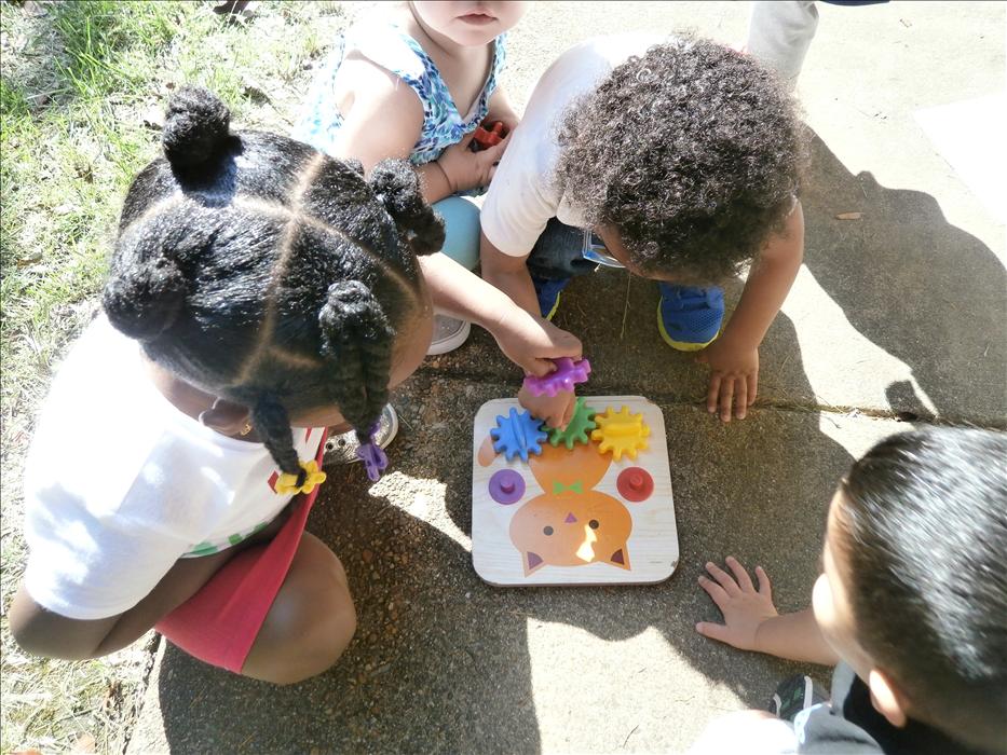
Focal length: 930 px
Operator: Length of the purple plastic gear @ <559, 378> (longest side) (cm)? A rough figure will do.
Robot: 7 centimeters
Operator: Width of the child in white t-shirt @ <221, 403> please. Measure in cm. A rough figure will do.
Robot: 25 centimeters
Operator: Would the yellow plastic gear @ <621, 433> make it through a 11 centimeters-wide passage? (Y/N)
Robot: Y
Operator: Tell me: the white sneaker @ <351, 443> or the red and white shirt, which is nearer the camera?
Robot: the red and white shirt
